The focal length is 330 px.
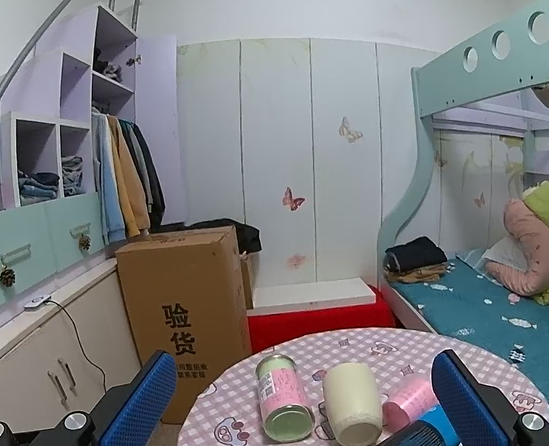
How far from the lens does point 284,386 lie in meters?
0.404

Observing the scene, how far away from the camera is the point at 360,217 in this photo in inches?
73.50

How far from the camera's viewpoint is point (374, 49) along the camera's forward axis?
5.658 feet

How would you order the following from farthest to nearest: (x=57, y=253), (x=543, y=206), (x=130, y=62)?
(x=130, y=62), (x=543, y=206), (x=57, y=253)

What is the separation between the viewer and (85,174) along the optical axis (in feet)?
4.012

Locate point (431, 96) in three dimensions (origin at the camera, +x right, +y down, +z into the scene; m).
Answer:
(0.834, -0.720, 1.558)

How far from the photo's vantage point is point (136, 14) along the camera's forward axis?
1574 mm

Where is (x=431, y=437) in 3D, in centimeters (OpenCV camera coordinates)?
(16.7, 22.9, 26.7)

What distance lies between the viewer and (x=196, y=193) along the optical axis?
1824mm

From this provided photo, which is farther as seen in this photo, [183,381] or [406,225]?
[406,225]

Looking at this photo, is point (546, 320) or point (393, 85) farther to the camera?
point (393, 85)

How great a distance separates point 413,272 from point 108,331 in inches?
58.17

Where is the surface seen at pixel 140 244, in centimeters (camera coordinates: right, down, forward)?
(-54.5, 7.4, 124.8)

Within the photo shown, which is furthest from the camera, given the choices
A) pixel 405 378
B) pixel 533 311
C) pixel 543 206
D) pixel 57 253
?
pixel 543 206

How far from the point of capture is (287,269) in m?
1.898

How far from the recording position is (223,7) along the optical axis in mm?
1679

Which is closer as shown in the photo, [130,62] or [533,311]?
[533,311]

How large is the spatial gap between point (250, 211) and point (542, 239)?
1.569 meters

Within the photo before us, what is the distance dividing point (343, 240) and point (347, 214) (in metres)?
0.153

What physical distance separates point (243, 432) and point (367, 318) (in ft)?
4.201

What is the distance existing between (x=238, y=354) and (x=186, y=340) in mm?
214

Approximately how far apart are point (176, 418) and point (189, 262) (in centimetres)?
75.9

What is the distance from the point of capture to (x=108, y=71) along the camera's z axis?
141.5 centimetres
